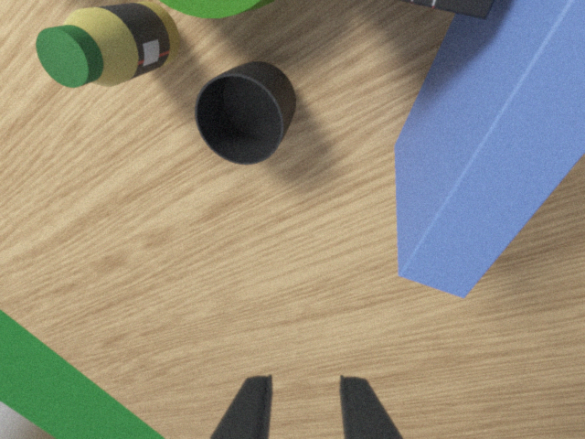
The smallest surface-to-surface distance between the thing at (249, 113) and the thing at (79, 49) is 40 mm.
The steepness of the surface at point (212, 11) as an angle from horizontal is 0°.
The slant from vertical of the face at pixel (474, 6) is 90°.
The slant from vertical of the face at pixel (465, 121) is 0°.
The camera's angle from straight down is 37°.
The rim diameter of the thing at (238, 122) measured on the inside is 58 mm.
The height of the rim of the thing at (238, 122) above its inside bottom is 43 mm.
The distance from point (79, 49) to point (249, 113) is 118 mm.
